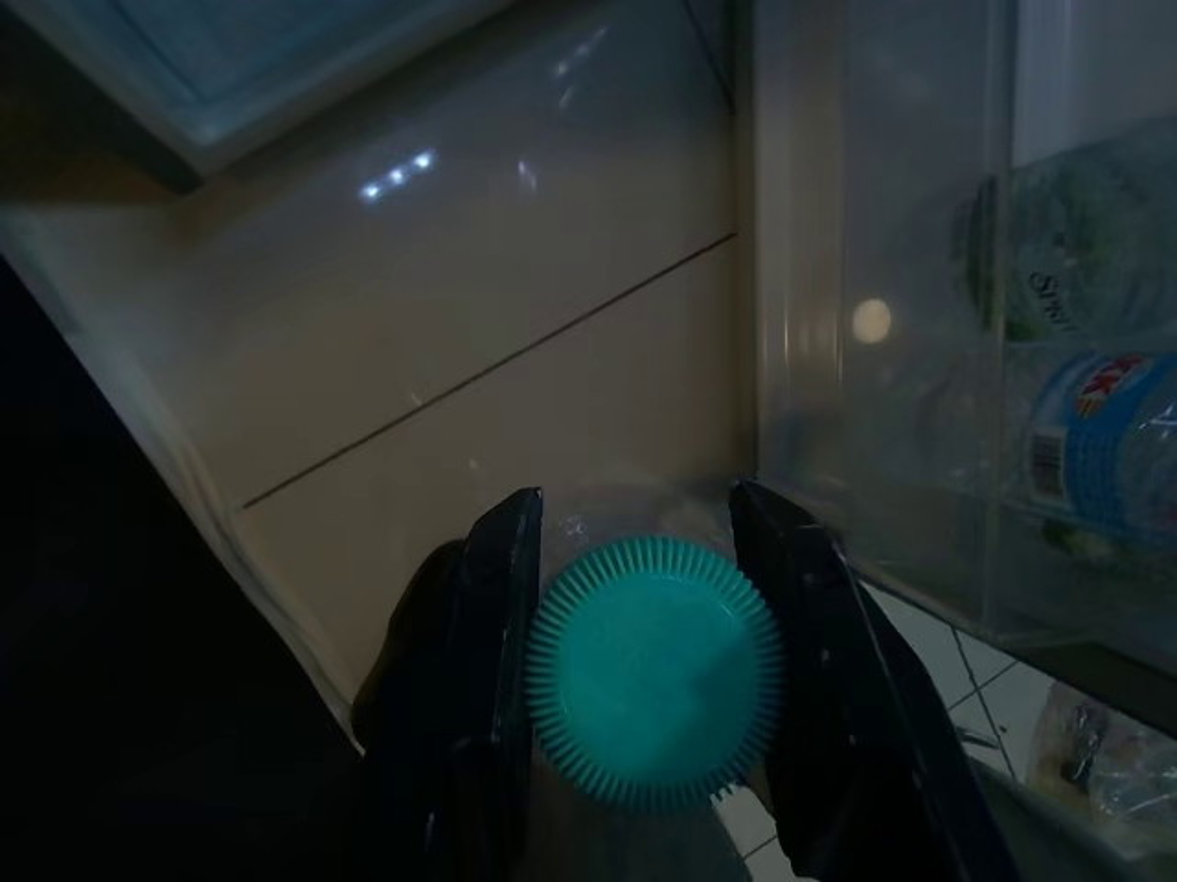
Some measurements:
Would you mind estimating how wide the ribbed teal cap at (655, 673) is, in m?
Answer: 0.027 m
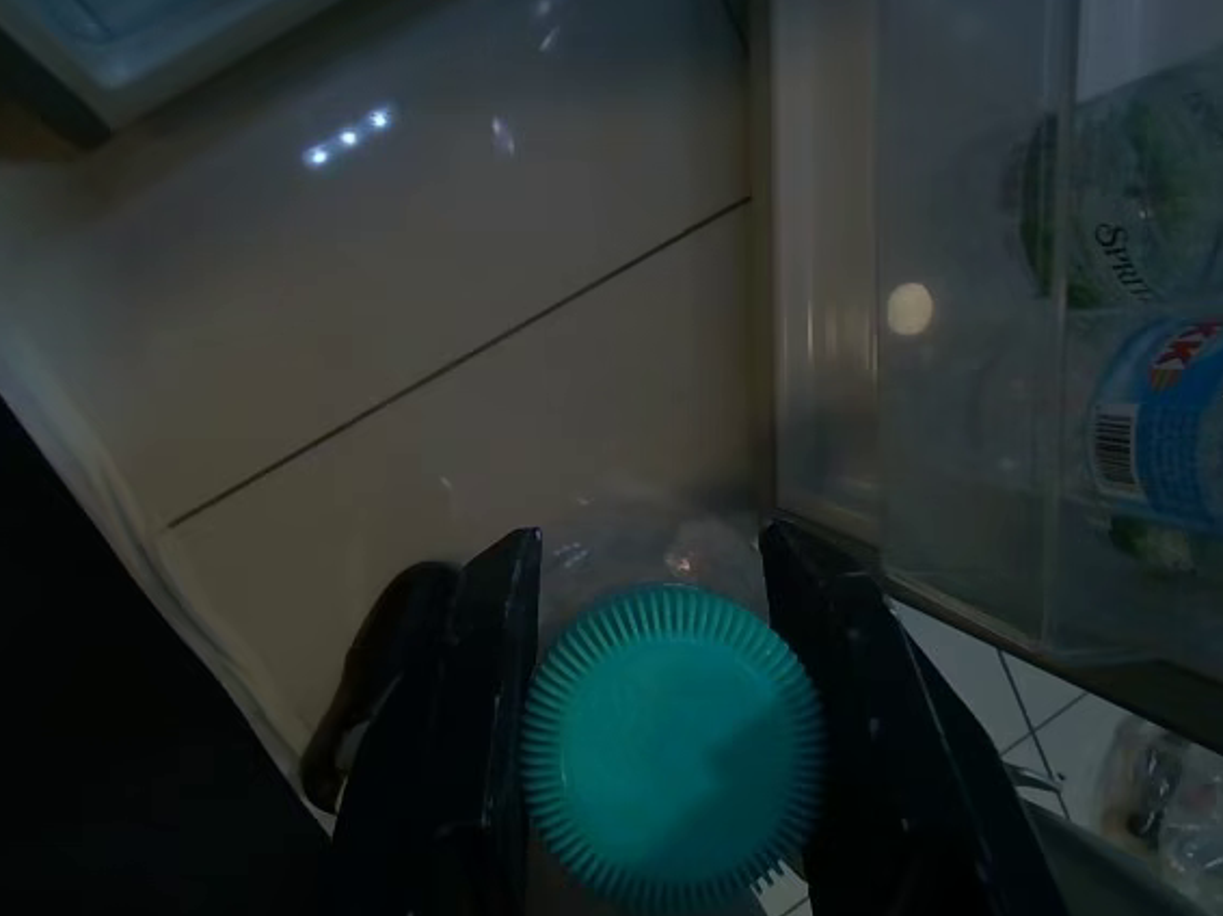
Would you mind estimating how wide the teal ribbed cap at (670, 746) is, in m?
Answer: 0.027 m
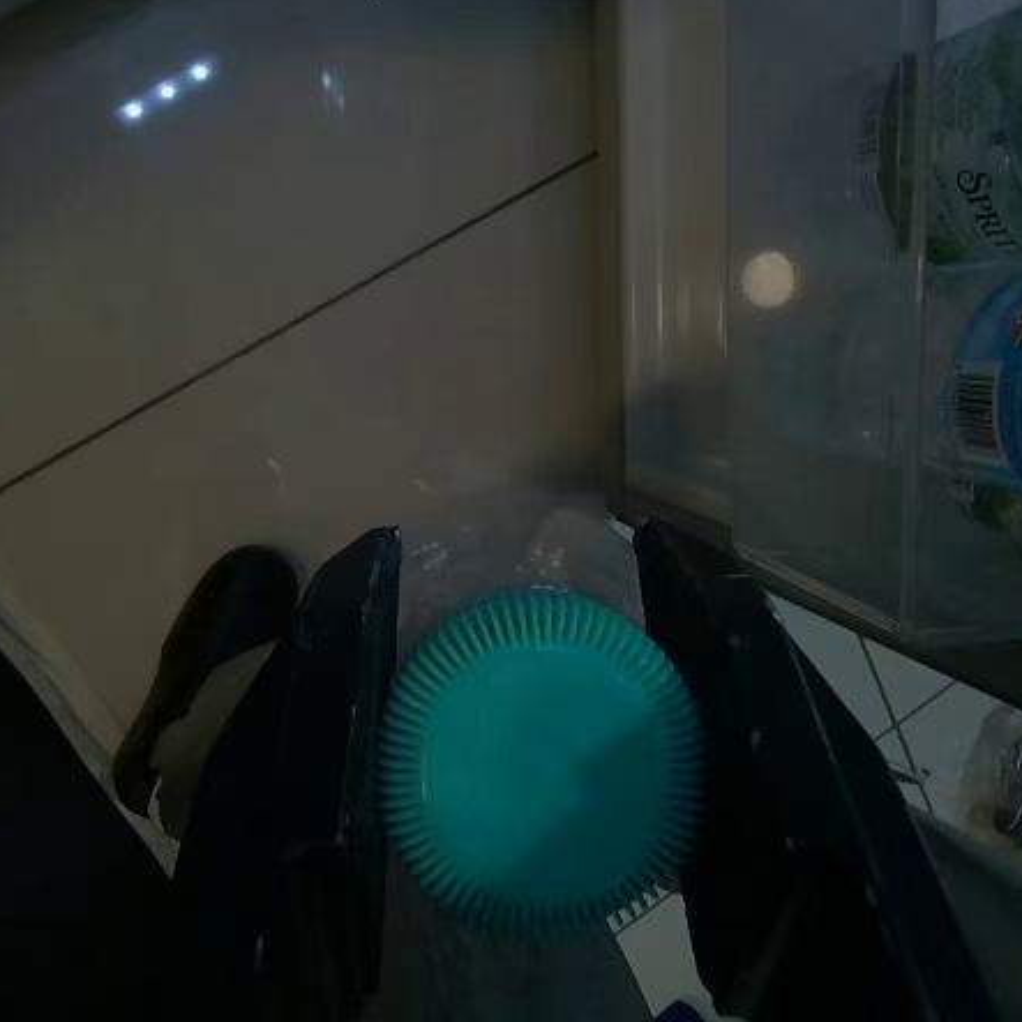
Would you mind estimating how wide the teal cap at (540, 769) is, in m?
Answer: 0.027 m
